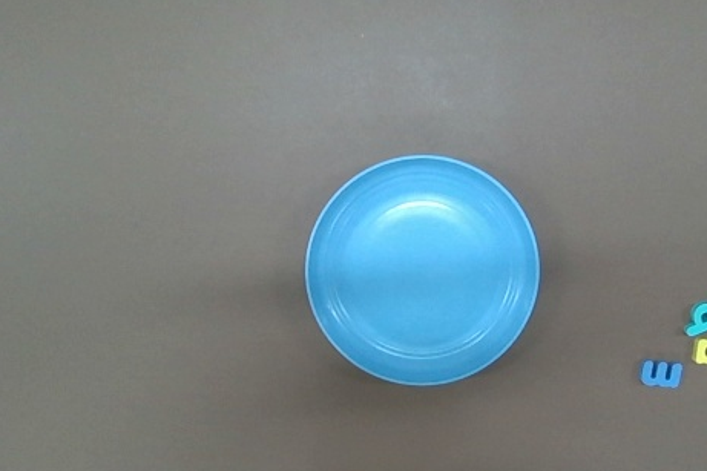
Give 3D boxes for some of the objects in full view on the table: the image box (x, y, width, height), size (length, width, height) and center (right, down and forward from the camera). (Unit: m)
1. blue plate: [305, 155, 235, 230], [0.192, 0.191, 0.022], [0.059, 0.031, 0.511] m

